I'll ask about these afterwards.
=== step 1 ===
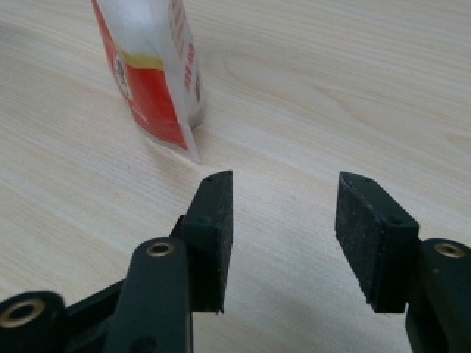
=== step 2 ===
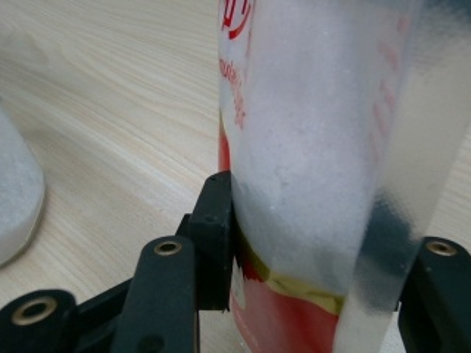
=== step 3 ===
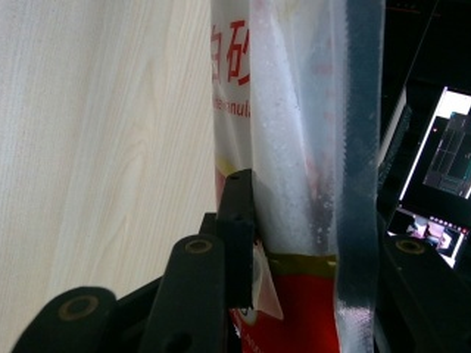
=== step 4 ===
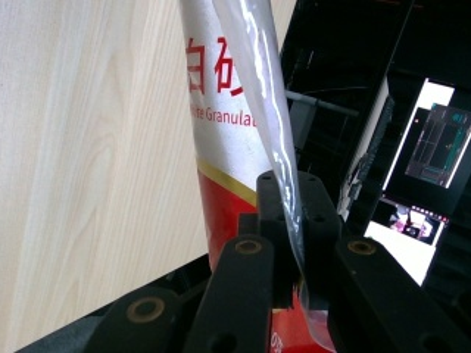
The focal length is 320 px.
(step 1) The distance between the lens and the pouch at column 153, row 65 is 13.0 cm.
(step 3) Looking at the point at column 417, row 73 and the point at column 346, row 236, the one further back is the point at column 417, row 73.
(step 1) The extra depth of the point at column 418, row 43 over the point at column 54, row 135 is 4.6 cm.
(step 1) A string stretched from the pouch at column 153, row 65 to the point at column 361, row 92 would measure 13.9 cm.
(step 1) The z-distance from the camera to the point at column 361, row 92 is 20.6 cm.
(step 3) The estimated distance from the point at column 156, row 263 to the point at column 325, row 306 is 37.5 cm.
